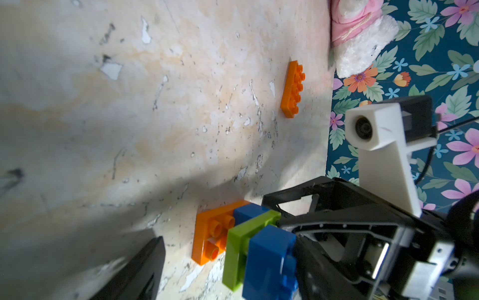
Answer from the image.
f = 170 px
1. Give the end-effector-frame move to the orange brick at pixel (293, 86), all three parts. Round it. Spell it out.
Right three inches, then up two inches, then forward seven inches.
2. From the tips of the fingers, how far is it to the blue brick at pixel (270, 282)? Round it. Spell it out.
One inch.
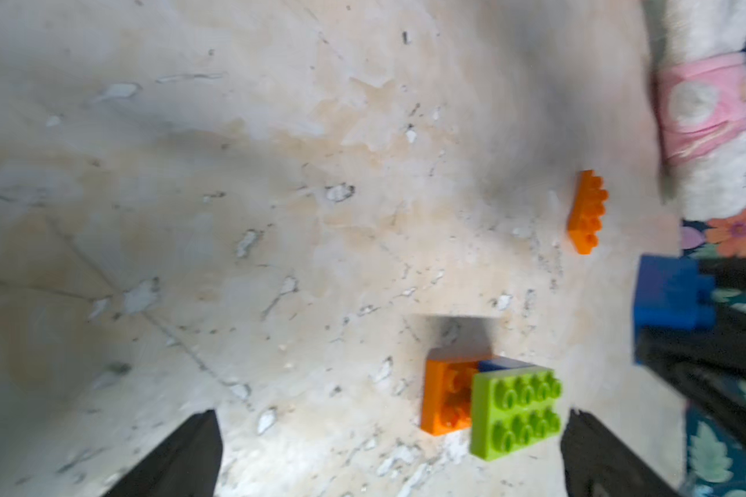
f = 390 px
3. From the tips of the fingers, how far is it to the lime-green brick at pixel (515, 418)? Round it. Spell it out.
Four inches.
